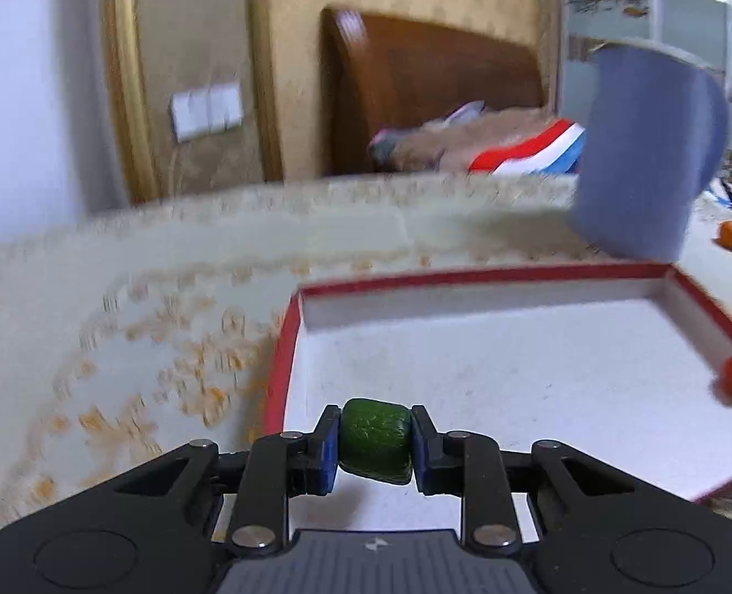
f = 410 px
Do you think the spot at pixel (438, 278) or the spot at pixel (455, 126) is closer to the camera?
spot at pixel (438, 278)
Along the camera's optical axis, how much farther is the spot at pixel (78, 87) than the spot at pixel (153, 246), in inches? Digits only.
7.6
Relative to the camera, is the spot at pixel (81, 298) farther off than the spot at pixel (220, 111)? (Y/N)
N
How far away does the spot at pixel (439, 123) sit from the point where this was shot, in inches? Digits only.
51.6
Measure the spot at pixel (81, 298) to the spot at pixel (220, 111), straight line. Use inches. Digits only.
25.5
Tell me how far it is between the spot at pixel (153, 246) and the spot at pixel (438, 278). Use inches. Digits only.
12.9
Checking: how far is the spot at pixel (78, 87) from the spot at pixel (455, 126), in inches? Digits only.
43.3
